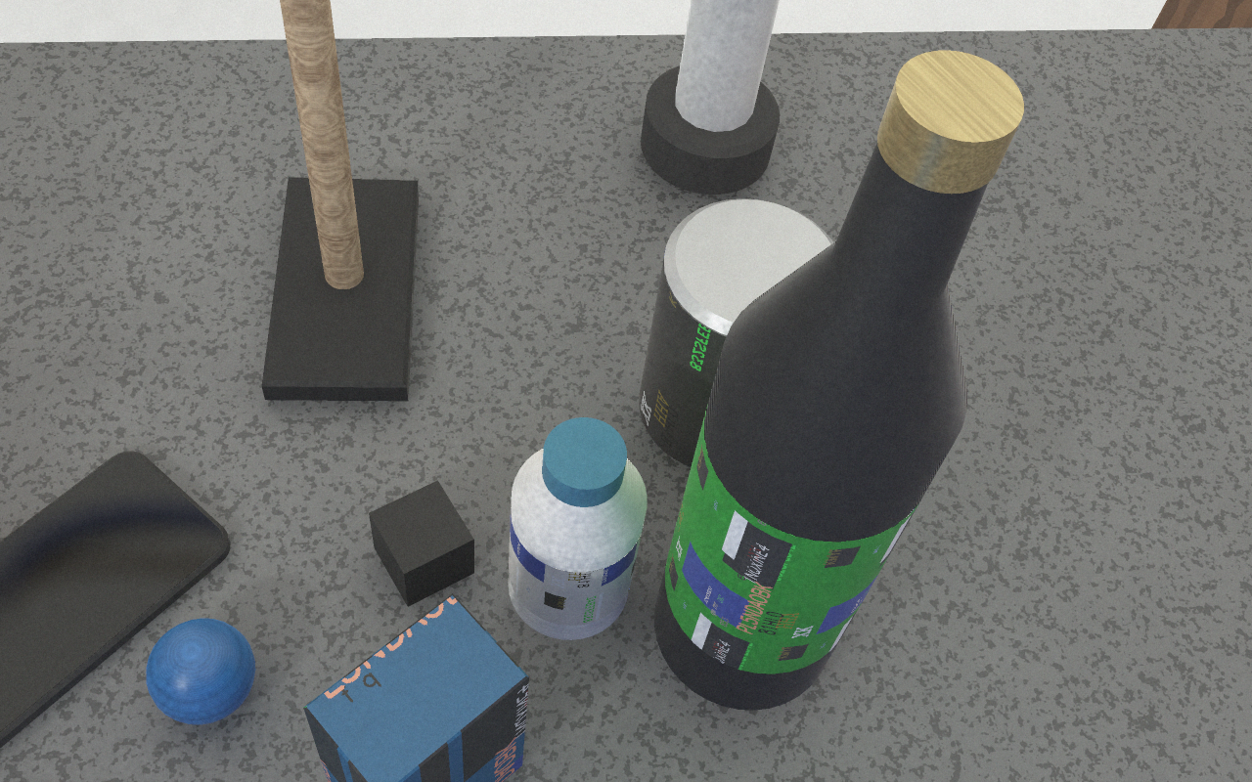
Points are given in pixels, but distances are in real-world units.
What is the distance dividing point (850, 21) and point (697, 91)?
1393mm

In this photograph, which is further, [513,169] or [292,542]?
[513,169]

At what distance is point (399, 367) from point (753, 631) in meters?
0.215

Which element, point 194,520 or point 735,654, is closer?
point 735,654

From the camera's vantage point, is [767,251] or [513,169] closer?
[767,251]

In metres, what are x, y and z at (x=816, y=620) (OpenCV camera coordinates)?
(0.067, 0.081, 0.453)

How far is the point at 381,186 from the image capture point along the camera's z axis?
644 millimetres

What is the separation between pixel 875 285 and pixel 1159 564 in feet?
1.053

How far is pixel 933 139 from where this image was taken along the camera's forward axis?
0.291 m

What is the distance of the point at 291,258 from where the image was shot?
2.013 ft

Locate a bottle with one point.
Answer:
(834, 404)

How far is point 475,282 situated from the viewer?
0.635 m

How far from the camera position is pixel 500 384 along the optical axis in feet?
1.977

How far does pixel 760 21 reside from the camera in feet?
1.980

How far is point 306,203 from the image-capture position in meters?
0.633

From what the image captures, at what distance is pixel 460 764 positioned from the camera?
438 mm

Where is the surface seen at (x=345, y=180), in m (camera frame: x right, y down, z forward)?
(-0.120, -0.090, 0.550)

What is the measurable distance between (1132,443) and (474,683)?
357 millimetres
